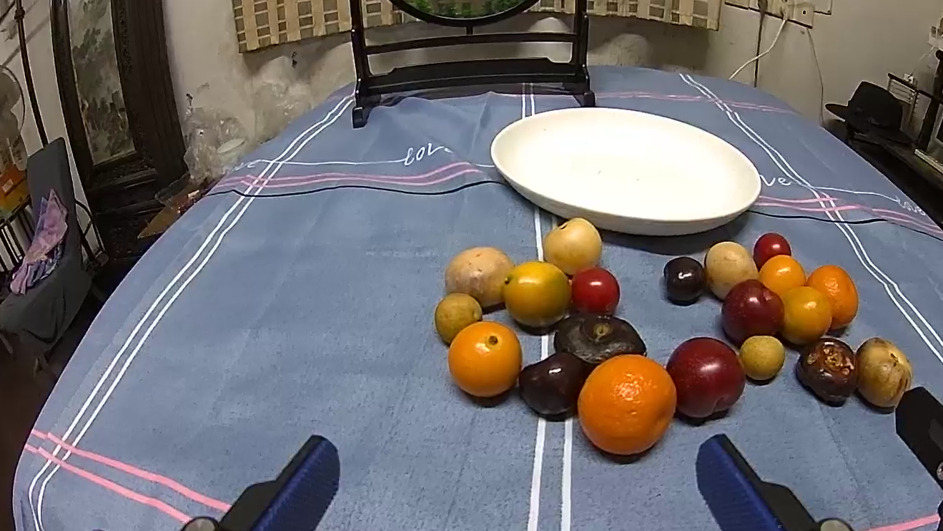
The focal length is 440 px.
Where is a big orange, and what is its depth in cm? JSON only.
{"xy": [831, 280], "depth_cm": 24.2}
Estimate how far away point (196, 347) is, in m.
0.247
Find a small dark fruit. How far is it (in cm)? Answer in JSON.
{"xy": [828, 363], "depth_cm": 20.8}
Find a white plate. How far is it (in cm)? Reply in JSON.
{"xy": [621, 169], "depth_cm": 41.5}
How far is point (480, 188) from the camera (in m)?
0.377
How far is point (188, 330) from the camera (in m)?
0.258
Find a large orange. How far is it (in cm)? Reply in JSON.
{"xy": [625, 406], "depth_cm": 17.5}
